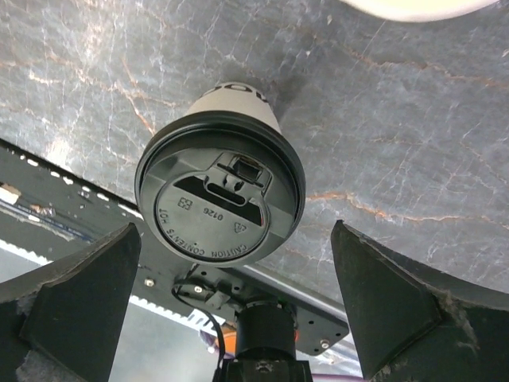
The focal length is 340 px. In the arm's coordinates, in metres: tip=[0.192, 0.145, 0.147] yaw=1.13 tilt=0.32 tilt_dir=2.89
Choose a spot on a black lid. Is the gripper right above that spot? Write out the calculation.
Black lid: pixel (219, 179)
Where the gripper would land: (238, 200)
Offset right in the picture: about -0.009 m
Offset up in the picture: about 0.012 m
Picture right, in the arm's axes = (cos(yaw), sin(yaw)) = (cos(1.13), sin(1.13)) = (0.427, 0.904)
Picture up, in the arm's axes = (-sin(yaw), cos(yaw)) = (-0.904, 0.427)
Move = offset right * picture right + offset up * picture up = -0.009 * (0.427, 0.904) + 0.012 * (-0.904, 0.427) = (-0.015, -0.003) m
Goal = tip + move = (0.192, 0.145) + (-0.015, -0.003) = (0.177, 0.142) m
Distance to move = sqrt((-0.015)^2 + (-0.003)^2) = 0.015 m
Lined up (within 0.02 m)? 0.015 < 0.02, so yes
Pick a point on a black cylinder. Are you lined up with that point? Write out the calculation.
Black cylinder: pixel (264, 322)
Where the gripper would land: (238, 200)
Offset right in the picture: about 0.020 m
Offset up in the picture: about -0.204 m
Picture right, in the arm's axes = (cos(yaw), sin(yaw)) = (cos(1.13), sin(1.13)) = (0.427, 0.904)
Picture up, in the arm's axes = (-sin(yaw), cos(yaw)) = (-0.904, 0.427)
Move = offset right * picture right + offset up * picture up = 0.020 * (0.427, 0.904) + (-0.204) * (-0.904, 0.427) = (0.193, -0.069) m
Goal = tip + move = (0.192, 0.145) + (0.193, -0.069) = (0.385, 0.076) m
Distance to move = sqrt(0.193^2 + (-0.069)^2) = 0.205 m
Lined up (within 0.02 m)? 0.205 >= 0.02, so no
